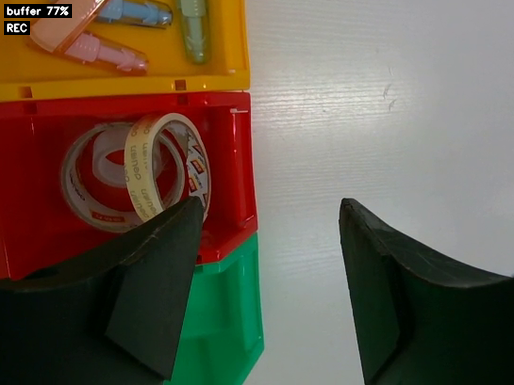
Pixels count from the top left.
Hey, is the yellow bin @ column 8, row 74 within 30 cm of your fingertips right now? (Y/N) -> Y
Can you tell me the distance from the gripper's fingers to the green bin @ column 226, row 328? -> 25.7 cm
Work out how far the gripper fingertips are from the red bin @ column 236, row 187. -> 15.2 cm
